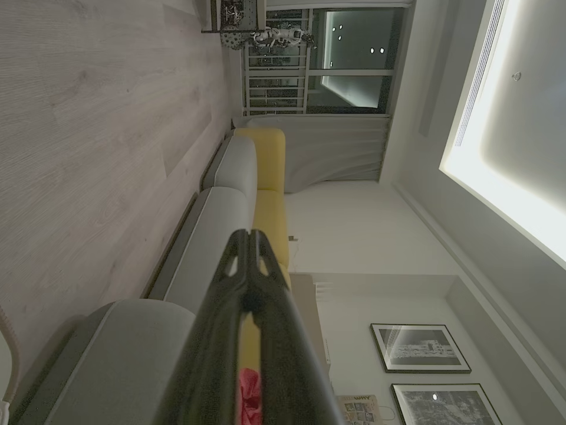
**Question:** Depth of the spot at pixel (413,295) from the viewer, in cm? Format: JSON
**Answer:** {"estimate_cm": 284.6}

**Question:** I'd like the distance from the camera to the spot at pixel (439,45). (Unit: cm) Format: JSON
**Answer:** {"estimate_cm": 352.1}

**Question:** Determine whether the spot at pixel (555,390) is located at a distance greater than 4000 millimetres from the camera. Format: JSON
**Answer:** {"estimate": false}

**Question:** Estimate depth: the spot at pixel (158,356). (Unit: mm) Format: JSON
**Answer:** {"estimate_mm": 586}

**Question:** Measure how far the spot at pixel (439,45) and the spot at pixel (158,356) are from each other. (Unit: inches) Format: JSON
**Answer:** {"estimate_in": 170.0}

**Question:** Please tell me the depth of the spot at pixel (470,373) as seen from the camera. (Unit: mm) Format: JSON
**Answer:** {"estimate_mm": 2243}

